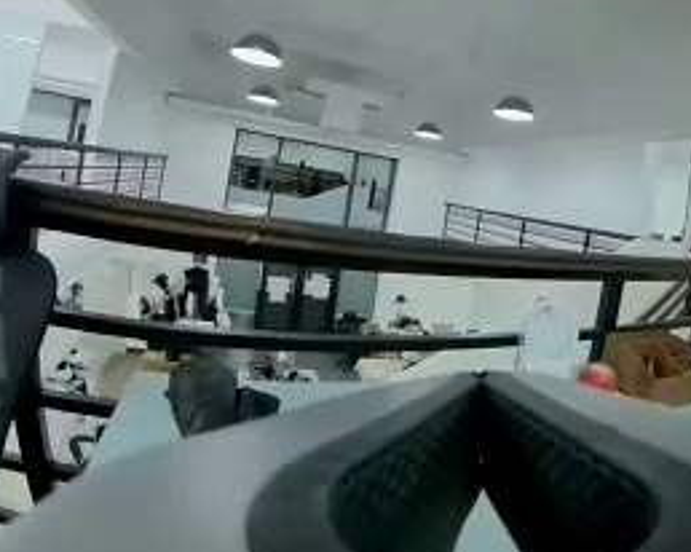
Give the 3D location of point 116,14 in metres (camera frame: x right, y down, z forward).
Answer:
(-2.432, -2.351, 3.449)

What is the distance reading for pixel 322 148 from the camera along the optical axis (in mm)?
7163

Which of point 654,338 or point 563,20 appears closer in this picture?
point 654,338

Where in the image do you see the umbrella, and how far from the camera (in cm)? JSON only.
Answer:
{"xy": [202, 392], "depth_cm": 55.1}

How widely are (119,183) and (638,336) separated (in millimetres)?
6011

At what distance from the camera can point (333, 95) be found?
20.891 ft

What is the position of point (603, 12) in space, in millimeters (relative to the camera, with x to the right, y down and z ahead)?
(2632, -2783, 3055)

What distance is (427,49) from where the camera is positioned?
509.8 cm

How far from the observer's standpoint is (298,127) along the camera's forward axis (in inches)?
273.18

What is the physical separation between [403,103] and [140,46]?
430.3 cm

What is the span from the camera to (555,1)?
10.517 feet

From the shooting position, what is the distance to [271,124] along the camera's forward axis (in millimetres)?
6868

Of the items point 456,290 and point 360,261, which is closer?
point 360,261

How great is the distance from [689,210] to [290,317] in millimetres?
7444

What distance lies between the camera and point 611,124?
436.8 cm

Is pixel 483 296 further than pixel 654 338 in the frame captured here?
Yes

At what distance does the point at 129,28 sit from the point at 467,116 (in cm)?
527.6

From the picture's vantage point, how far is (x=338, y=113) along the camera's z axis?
21.307 ft
